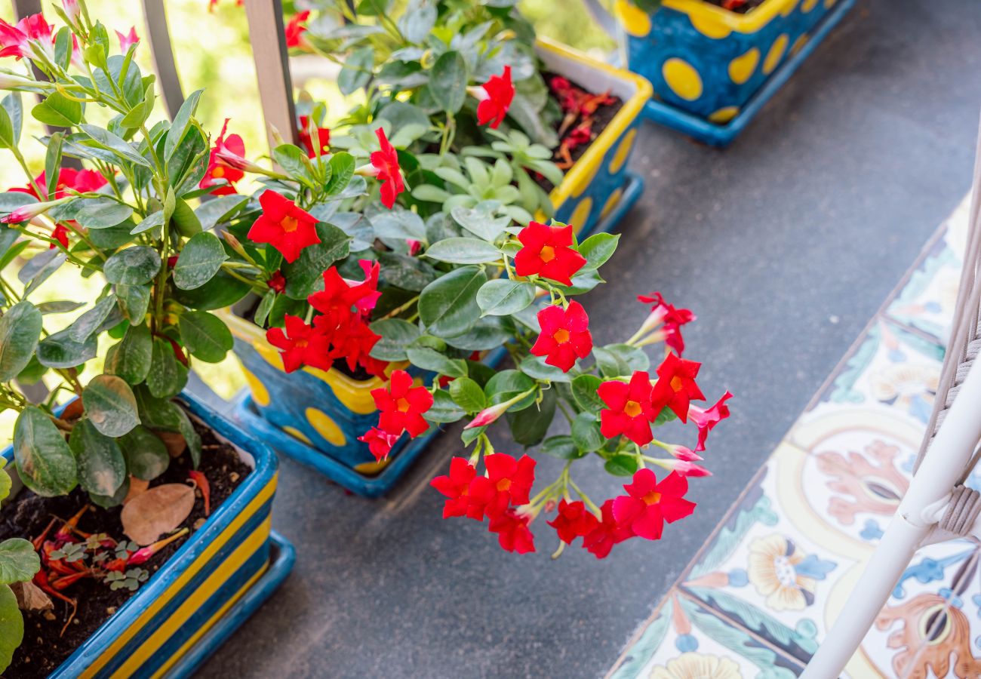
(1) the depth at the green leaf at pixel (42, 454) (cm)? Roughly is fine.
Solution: 91
